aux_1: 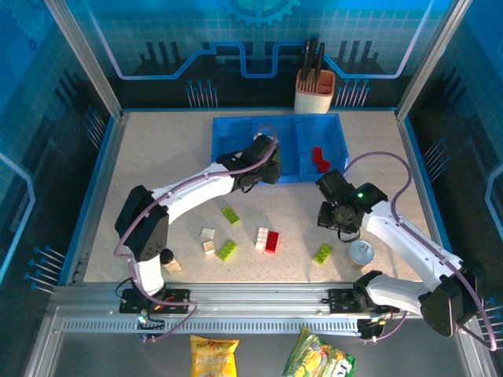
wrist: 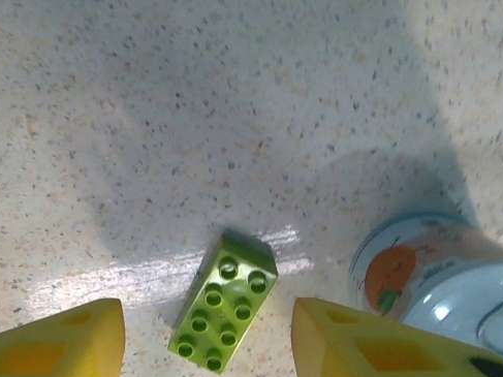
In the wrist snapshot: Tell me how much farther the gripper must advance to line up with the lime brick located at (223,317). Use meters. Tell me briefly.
The lime brick located at (223,317) is 0.079m ahead.

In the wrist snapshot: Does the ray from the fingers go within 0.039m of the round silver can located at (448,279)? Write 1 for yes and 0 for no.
0

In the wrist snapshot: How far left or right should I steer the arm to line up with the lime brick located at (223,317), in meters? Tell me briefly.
It comes to 0.009m right.

